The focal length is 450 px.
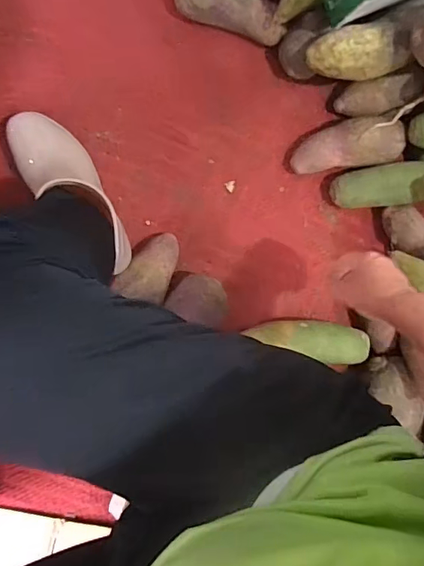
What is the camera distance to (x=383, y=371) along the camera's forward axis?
2.290ft

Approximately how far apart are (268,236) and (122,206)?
230 mm

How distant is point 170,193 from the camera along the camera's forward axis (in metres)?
0.67

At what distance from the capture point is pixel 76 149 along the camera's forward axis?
59.0cm

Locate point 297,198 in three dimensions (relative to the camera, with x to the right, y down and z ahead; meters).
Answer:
(0.131, -0.133, 0.709)

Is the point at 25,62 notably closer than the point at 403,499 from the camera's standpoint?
No

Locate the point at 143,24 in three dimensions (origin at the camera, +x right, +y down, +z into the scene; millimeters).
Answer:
(-101, -381, 645)

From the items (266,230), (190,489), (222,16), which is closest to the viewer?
(190,489)

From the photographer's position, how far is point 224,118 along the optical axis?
0.67 m

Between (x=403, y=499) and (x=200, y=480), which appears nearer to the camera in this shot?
(x=403, y=499)

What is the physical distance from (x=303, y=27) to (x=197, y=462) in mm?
592

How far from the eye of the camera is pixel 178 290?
623 millimetres

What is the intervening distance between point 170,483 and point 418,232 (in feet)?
1.75

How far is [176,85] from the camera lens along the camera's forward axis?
2.172 ft

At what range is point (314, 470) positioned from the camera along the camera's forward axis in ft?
1.03

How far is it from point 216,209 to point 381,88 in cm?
28.9

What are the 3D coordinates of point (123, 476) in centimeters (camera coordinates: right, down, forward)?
(-6.5, 14.0, 32.9)

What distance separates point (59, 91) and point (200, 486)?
1.822ft

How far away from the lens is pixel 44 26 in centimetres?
61.6

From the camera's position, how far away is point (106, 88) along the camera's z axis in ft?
2.12

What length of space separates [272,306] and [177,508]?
41.8 centimetres

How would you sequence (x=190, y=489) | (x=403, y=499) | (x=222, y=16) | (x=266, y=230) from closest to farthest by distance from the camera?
(x=403, y=499) < (x=190, y=489) < (x=222, y=16) < (x=266, y=230)

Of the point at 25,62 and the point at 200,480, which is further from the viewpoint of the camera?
the point at 25,62
